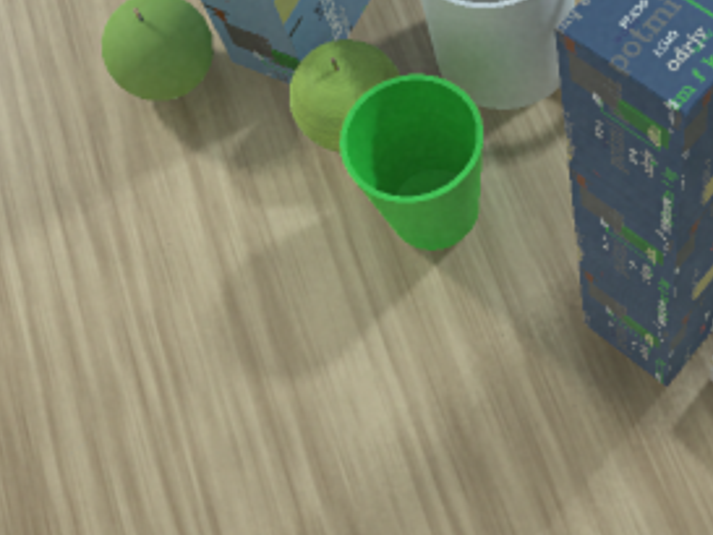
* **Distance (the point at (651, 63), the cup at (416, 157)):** 31.6 cm.
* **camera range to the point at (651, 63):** 42.2 cm.
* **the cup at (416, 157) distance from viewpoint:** 73.2 cm.
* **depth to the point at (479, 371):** 69.8 cm.
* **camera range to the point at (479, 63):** 71.1 cm.
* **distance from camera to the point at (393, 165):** 72.6 cm.
